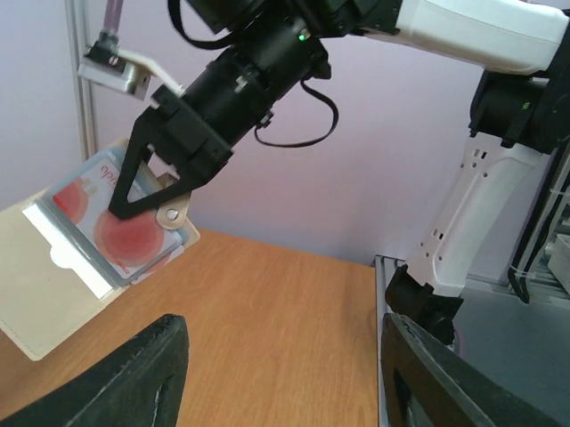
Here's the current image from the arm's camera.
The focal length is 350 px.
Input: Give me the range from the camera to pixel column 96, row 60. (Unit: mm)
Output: That's 242 mm.
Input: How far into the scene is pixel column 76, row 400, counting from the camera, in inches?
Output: The camera is 2 in from pixel column 76, row 400.
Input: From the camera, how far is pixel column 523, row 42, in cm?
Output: 31 cm, roughly.
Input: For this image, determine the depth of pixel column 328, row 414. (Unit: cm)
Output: Roughly 42 cm from the viewpoint.
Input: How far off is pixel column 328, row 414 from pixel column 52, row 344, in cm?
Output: I'd say 32 cm.
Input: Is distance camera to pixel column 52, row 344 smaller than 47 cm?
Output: Yep
